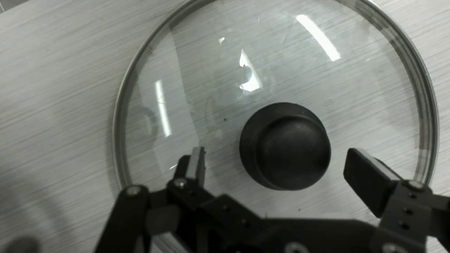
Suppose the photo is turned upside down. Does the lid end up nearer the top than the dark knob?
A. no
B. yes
A
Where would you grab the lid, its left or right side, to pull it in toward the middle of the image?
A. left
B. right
A
